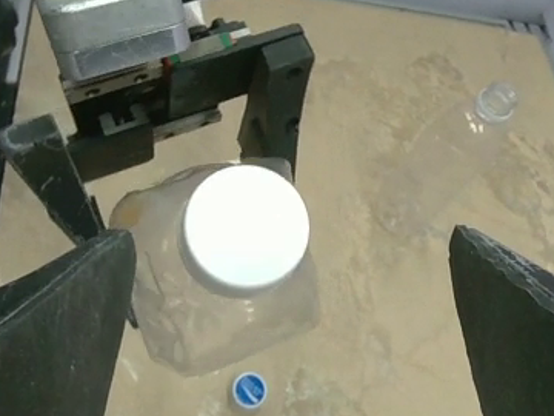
Query: Which of the white cap at <245, 221> or the tall bottle at <454, 150> would a ball rolled straight from the camera at constant speed hit first, if aimed at each in turn?
Result: the white cap
Query: To pan the camera from the tall bottle at <454, 150> toward the white cap at <245, 221>, which way should it turn, right or left?
Result: left
Query: If the image were flipped so that left becomes right, which side of the white cap at <245, 221> would the tall bottle at <454, 150> be on, right or left?
Result: left
